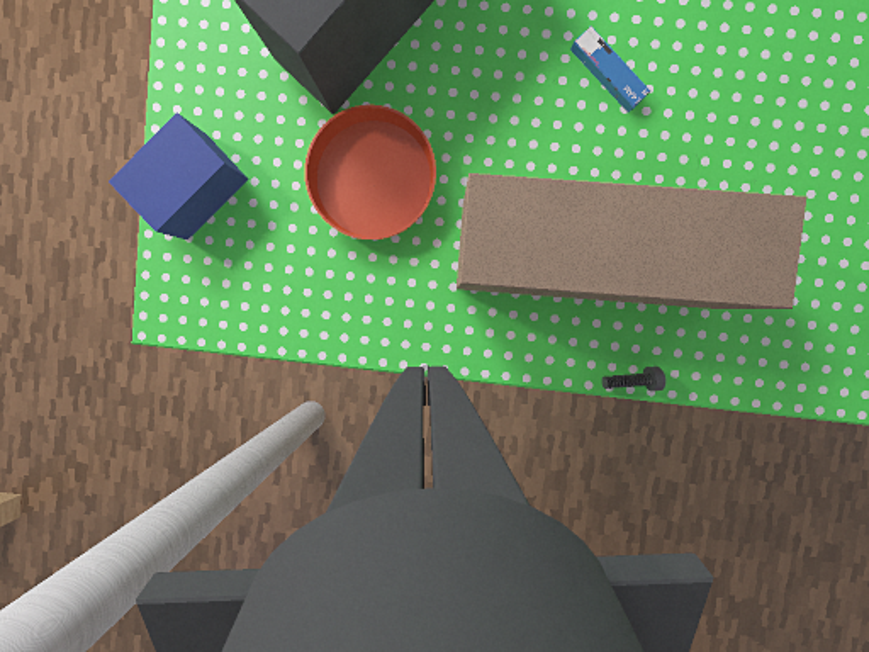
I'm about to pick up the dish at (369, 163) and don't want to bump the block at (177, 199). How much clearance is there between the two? 0.05m
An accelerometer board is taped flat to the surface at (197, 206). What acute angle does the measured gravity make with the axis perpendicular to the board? 90 deg
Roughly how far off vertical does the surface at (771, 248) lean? 90 deg
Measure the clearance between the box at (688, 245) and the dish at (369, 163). 0.02m
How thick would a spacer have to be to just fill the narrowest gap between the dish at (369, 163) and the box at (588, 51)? 0.13m
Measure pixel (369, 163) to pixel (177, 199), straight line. 0.14m
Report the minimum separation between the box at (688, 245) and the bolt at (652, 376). 0.05m
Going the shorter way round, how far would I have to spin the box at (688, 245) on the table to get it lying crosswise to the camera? 4 deg
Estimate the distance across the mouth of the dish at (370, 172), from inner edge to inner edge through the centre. 0.10m
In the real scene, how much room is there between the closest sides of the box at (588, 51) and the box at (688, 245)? 0.08m
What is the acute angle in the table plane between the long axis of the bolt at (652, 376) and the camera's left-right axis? 5 deg
